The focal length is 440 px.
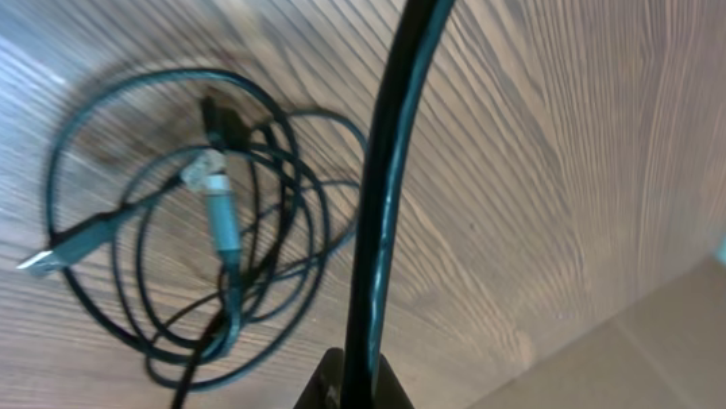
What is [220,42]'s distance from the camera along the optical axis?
204mm

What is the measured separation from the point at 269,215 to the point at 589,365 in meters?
0.770

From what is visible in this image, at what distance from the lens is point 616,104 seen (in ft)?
1.174

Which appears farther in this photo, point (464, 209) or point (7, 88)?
point (464, 209)

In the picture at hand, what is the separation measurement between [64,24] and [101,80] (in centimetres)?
2.6

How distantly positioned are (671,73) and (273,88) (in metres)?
0.328

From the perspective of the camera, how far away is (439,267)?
430mm

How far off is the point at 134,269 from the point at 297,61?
16.6 cm

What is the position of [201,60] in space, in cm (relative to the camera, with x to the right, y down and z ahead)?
(-7.5, -6.7, 20.6)

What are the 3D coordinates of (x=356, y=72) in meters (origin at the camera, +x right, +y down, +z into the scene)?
(-0.003, -0.072, 0.243)

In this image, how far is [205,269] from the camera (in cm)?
30.2

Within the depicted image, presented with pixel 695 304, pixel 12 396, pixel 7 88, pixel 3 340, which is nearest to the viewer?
pixel 7 88

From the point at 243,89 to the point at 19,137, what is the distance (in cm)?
10.2

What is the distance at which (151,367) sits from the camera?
357 mm

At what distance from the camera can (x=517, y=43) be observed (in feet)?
0.897

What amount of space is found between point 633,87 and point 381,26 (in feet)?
0.786

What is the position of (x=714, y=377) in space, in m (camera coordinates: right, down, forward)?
(0.587, 0.288, 0.719)

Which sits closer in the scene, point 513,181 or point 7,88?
point 7,88

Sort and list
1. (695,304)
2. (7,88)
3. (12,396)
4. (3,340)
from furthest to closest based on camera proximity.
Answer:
(695,304)
(12,396)
(3,340)
(7,88)

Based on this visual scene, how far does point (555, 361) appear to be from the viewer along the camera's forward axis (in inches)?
33.01

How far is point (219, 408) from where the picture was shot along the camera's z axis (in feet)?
1.486

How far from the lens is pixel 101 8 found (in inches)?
6.92

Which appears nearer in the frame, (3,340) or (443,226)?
(3,340)
